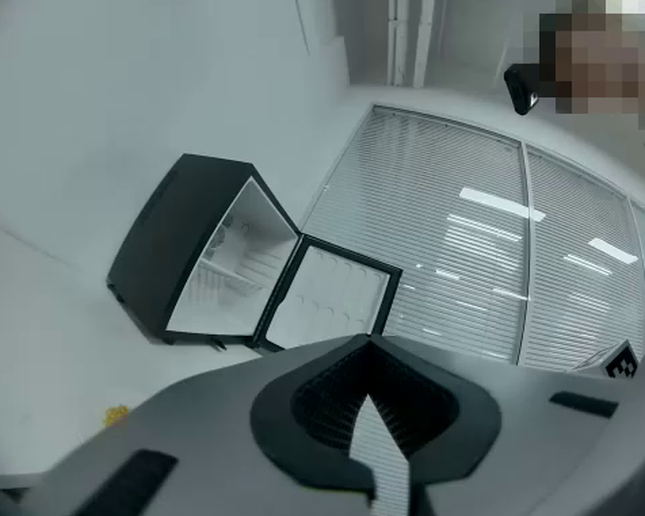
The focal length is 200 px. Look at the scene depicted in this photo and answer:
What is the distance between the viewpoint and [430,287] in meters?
0.744

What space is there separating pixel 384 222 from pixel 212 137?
79.9cm

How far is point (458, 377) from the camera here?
0.194 feet

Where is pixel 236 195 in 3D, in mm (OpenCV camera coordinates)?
(-220, -151, 496)

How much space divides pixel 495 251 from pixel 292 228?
0.894 m

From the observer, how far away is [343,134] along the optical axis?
1.139 metres

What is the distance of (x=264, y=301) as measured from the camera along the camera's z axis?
0.787m

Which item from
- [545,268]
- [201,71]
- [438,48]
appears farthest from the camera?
[438,48]

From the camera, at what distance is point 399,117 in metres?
1.133

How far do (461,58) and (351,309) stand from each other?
224.7cm

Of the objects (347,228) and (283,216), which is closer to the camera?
(283,216)

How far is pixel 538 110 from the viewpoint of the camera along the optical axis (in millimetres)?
869

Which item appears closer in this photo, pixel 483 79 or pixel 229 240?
pixel 229 240

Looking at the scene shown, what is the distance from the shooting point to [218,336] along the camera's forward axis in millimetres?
592

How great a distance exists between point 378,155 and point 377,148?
0.210 ft

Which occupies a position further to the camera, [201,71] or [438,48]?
[438,48]

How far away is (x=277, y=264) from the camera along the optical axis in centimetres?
82.6

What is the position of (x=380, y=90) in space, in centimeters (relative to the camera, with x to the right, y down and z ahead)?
(40.9, -135.2, 127.6)

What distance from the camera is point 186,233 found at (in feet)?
1.532

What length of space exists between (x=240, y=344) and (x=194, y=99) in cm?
86.8

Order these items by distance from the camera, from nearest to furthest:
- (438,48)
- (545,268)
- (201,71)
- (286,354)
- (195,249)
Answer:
(286,354)
(195,249)
(201,71)
(545,268)
(438,48)

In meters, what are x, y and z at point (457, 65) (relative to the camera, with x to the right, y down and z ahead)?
(1.141, -1.749, 1.106)

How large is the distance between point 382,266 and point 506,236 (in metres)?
0.638
